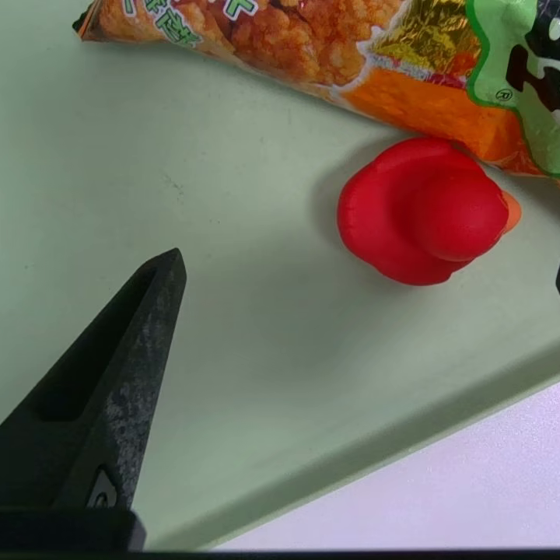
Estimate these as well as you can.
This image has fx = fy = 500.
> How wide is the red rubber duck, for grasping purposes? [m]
0.044
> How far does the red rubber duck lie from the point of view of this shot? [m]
0.142
